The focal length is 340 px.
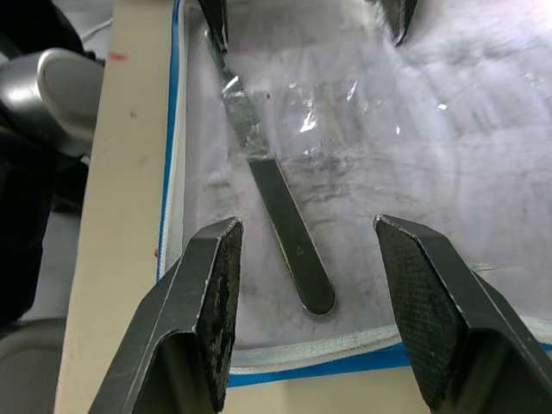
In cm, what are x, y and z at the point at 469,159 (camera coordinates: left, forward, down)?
(-7.1, 12.2, -1.7)

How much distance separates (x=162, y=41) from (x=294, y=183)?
10.1 cm

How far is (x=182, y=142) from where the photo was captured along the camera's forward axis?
135mm

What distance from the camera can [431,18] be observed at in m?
0.15

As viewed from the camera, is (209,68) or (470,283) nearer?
(470,283)

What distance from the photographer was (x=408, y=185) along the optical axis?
0.12 m

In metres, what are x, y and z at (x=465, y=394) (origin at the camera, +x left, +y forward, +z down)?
(-0.034, 0.059, 0.034)

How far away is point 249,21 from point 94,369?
0.15 metres

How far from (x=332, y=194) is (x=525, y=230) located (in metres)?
0.06

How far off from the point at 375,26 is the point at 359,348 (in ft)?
0.45

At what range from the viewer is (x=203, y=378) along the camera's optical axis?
6.2 centimetres

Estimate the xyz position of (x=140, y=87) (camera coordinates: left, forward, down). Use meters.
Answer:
(0.060, 0.149, -0.052)

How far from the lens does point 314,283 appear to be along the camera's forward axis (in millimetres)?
106

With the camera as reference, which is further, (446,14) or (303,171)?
(446,14)

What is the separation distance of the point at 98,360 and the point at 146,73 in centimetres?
11.9

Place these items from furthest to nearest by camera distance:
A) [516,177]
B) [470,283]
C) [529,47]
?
[529,47], [516,177], [470,283]

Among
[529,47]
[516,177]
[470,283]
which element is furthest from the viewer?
[529,47]

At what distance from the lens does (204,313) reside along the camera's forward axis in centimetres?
6.1

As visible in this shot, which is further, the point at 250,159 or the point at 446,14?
the point at 446,14

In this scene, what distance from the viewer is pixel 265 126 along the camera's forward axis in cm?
13.2

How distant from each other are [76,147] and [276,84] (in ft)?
0.74

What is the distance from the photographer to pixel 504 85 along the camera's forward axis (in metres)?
0.14

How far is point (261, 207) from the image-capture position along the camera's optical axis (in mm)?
118
